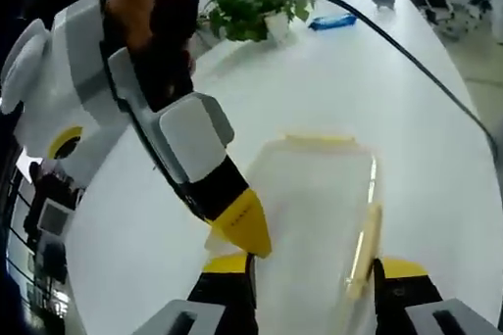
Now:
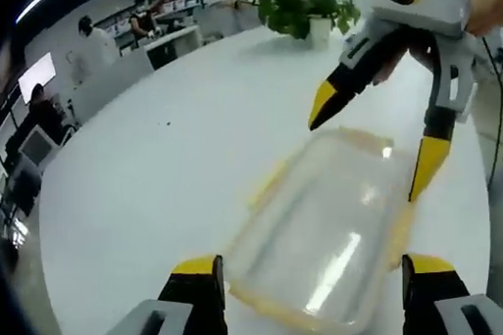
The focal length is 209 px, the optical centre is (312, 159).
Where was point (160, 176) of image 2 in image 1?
[156, 224]
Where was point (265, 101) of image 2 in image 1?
[234, 119]
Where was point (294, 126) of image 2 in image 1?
[264, 139]
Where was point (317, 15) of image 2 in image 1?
[270, 11]
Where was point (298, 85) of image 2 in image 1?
[264, 91]
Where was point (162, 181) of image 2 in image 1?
[158, 228]
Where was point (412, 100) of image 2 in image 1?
[386, 70]
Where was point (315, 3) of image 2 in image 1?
[262, 1]
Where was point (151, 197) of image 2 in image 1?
[153, 246]
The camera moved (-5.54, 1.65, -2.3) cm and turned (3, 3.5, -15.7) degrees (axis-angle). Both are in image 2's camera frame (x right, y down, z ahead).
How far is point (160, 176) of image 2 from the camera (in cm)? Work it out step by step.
In image 1: (156, 224)
Lens distortion: too large to triangulate
Estimated depth ≈ 25.8 cm
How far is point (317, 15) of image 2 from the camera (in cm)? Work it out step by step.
In image 1: (270, 11)
Lens distortion: too large to triangulate
Estimated depth ≈ 57.3 cm
